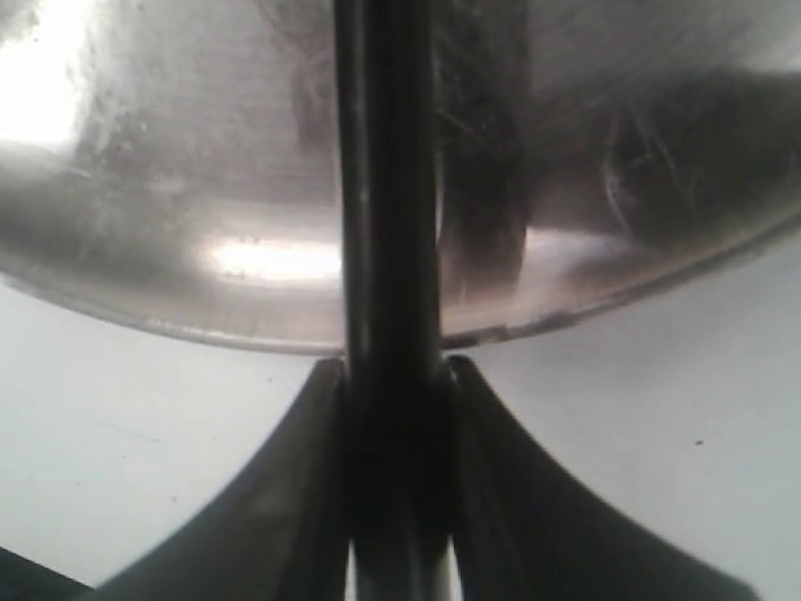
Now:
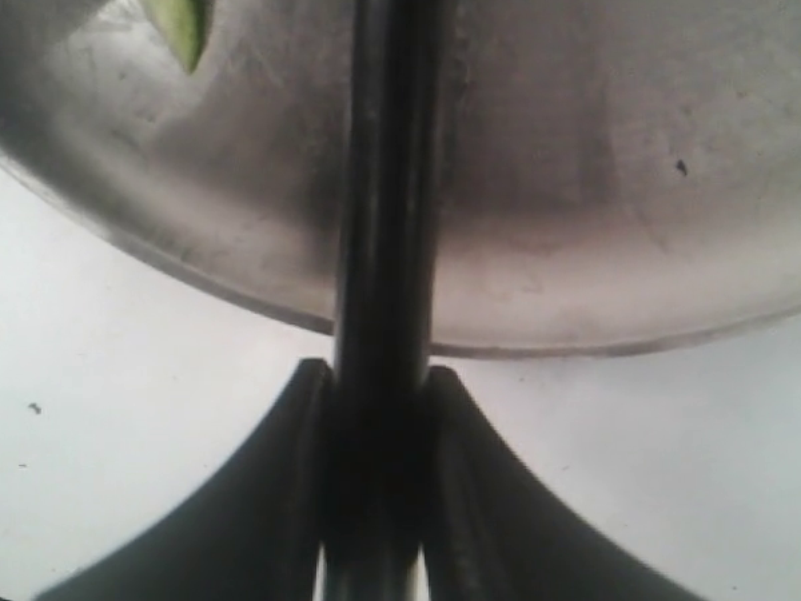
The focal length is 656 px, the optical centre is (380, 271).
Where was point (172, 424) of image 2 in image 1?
out of view
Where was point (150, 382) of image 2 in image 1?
out of view
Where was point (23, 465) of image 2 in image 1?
out of view
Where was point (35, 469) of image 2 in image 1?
out of view
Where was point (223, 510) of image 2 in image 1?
on the gripper
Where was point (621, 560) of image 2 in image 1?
on the gripper
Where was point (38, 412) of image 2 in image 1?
out of view
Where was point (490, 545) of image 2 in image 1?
on the gripper
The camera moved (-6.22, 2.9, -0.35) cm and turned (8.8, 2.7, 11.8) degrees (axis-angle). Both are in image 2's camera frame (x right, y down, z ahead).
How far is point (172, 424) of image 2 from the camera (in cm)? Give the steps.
Match in image 1: out of view, so can't triangulate
Depth by eye ≈ 16.3 cm
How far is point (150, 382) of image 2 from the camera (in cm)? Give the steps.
Match in image 1: out of view, so can't triangulate
Depth by eye ≈ 15.9 cm
